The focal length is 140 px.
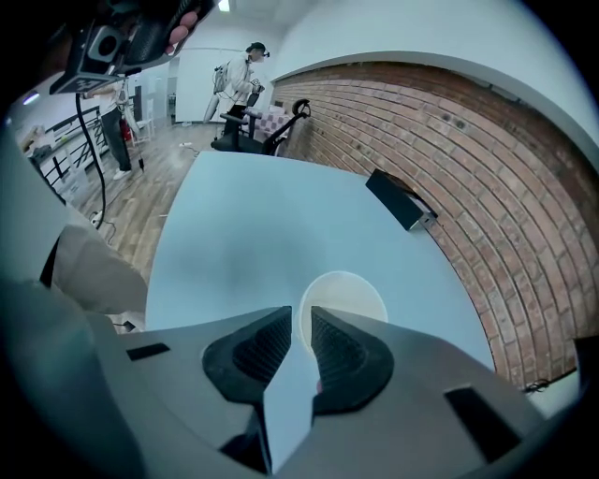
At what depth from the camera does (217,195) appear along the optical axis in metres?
0.252

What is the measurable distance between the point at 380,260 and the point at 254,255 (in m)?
0.250

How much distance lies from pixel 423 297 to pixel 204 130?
170.87 inches

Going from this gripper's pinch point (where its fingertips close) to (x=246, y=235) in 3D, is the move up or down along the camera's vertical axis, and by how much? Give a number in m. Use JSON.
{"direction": "up", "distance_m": 0.059}

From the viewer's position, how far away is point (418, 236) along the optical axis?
41.8 cm

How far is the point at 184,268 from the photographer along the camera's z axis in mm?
153

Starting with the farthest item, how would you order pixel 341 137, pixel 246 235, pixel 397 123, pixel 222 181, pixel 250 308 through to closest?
pixel 341 137
pixel 397 123
pixel 222 181
pixel 246 235
pixel 250 308

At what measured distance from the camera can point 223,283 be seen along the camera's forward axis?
0.530 feet

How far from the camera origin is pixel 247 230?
0.732ft

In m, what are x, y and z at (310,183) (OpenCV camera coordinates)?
(0.023, -0.157, 0.385)

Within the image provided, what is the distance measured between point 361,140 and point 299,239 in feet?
2.861

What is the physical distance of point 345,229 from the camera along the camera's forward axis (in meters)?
0.303

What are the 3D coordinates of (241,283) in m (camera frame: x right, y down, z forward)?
(-0.078, 0.057, 0.171)

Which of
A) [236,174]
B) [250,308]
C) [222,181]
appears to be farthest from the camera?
[236,174]

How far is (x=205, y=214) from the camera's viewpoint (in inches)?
8.45

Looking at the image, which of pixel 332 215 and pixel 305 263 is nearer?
pixel 305 263

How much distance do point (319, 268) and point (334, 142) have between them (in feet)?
3.660

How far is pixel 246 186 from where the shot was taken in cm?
29.2

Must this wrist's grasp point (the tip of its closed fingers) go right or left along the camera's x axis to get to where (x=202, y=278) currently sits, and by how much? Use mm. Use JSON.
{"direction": "left", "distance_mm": 120}

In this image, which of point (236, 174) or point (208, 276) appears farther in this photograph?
point (236, 174)

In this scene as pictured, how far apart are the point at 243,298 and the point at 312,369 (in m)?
0.117

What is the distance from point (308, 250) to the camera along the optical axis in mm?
236

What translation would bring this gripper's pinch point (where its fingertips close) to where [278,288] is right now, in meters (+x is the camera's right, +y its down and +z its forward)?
(-0.025, 0.014, 0.075)

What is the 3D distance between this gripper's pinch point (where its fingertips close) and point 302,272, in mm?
101

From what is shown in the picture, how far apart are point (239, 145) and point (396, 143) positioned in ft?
3.987

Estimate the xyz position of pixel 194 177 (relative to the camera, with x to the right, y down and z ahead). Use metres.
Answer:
(-0.247, -0.141, 0.262)

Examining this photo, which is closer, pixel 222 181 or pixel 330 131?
pixel 222 181
